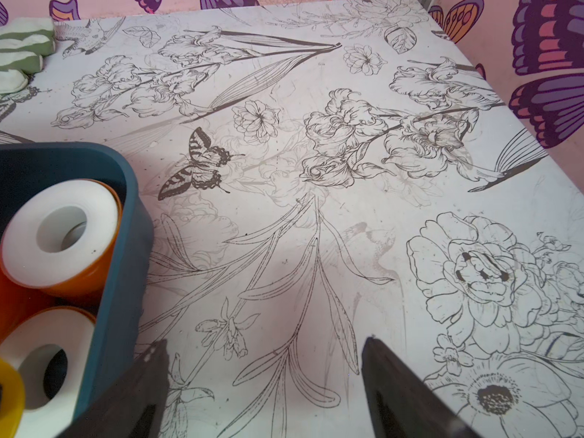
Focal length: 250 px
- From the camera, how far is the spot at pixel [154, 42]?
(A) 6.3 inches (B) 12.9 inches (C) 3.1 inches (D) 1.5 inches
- B
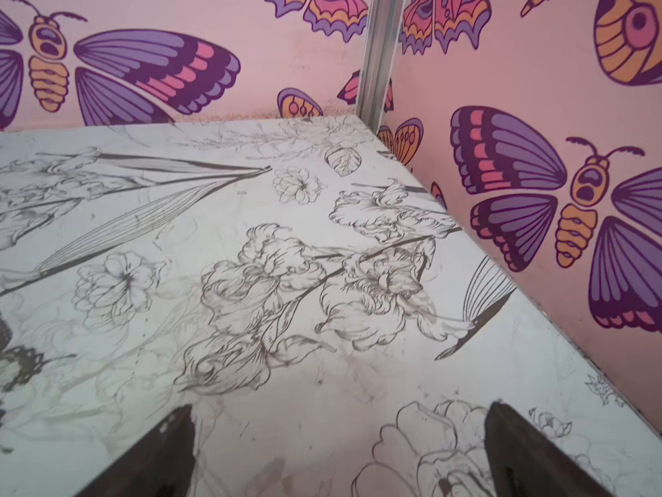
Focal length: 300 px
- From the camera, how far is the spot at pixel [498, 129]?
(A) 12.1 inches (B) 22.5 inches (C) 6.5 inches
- A
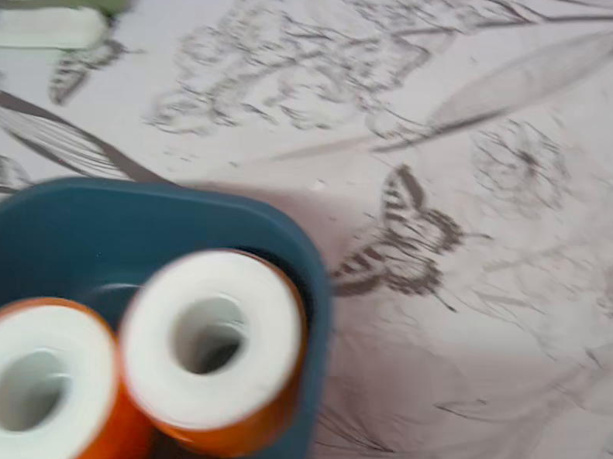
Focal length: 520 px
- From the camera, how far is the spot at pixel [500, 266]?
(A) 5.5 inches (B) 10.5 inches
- B
